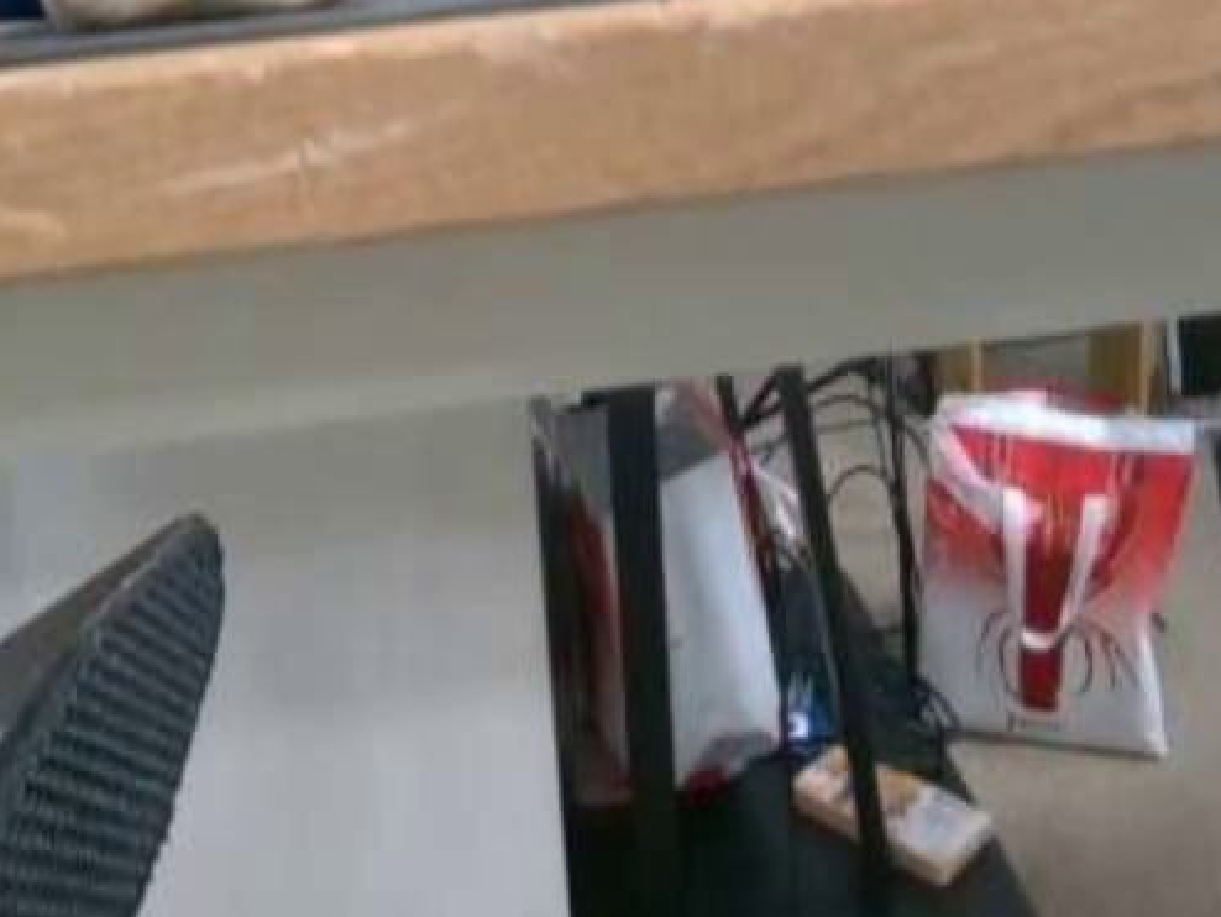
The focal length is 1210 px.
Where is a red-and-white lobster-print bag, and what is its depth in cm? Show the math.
Pixel: (1051, 498)
Edge pixels: (922, 557), (1166, 580)
Size in pixels = √((1166 − 922)² + (580 − 557)²) = 245 px
Actual size ≈ 27.2 cm
Depth = focal length × actual size ÷ size in pixels = 1210 × 27.2 ÷ 245 = 134.3 cm
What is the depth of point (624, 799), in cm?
127.7
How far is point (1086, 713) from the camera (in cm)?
144.2
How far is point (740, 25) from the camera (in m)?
0.17
